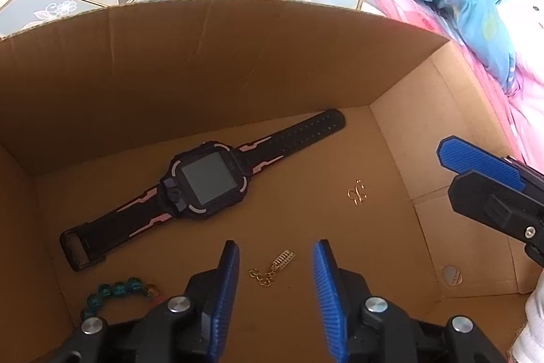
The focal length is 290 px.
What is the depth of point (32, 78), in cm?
7.8
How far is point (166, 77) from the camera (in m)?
0.123
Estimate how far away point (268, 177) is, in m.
0.201
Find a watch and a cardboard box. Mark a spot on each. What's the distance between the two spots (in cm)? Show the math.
Watch: pixel (205, 179), depth ~ 16.8 cm
Cardboard box: pixel (61, 119), depth ~ 10.9 cm
Gap in the image plane ~ 6.7 cm
Depth gap = 16.8 - 10.9 = 5.9 cm
Total distance = sqrt(gap in the image plane**2 + depth gap**2) = sqrt(6.7**2 + 5.9**2) = 8.9 cm
